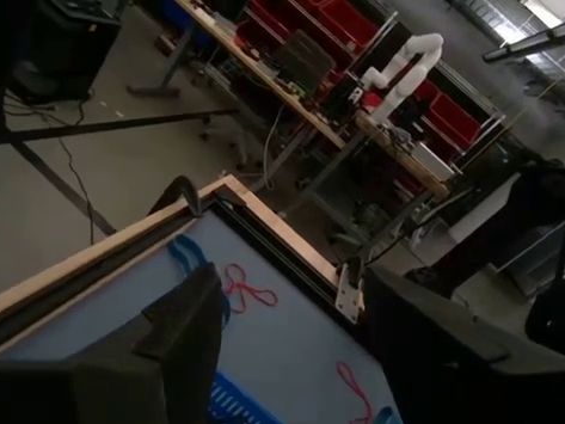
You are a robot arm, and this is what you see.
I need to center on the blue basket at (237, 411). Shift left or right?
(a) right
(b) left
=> (b) left
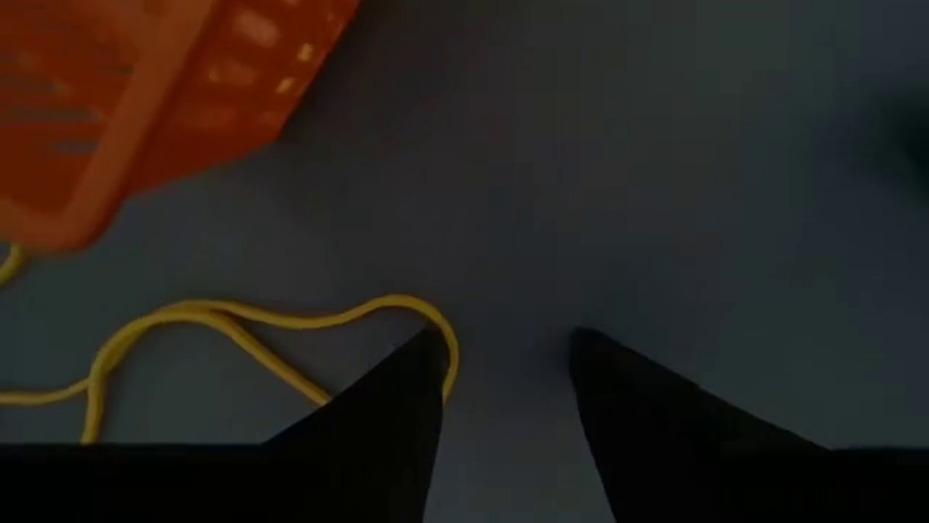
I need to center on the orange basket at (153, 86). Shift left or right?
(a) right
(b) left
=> (b) left
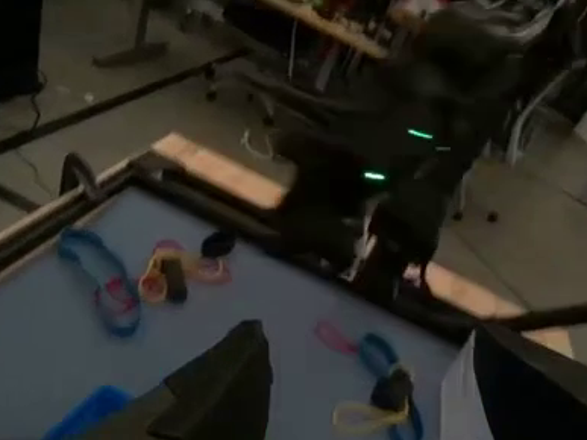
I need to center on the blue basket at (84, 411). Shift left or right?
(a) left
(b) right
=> (a) left
